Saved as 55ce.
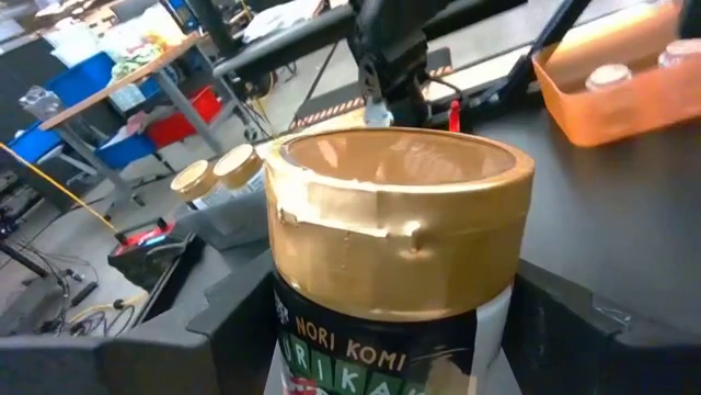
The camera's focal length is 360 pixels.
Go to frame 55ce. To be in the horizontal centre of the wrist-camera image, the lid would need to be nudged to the right.
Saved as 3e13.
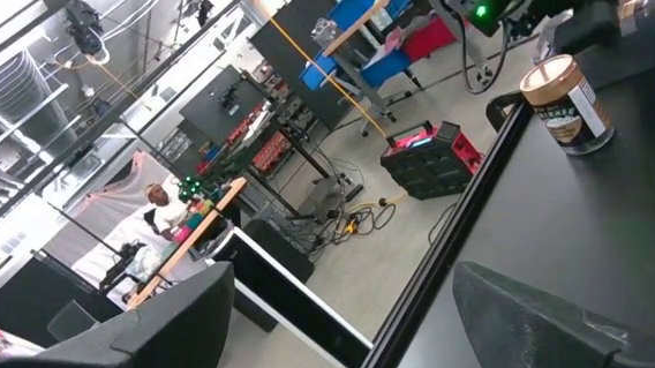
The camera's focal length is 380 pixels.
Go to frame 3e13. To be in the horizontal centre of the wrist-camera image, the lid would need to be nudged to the left.
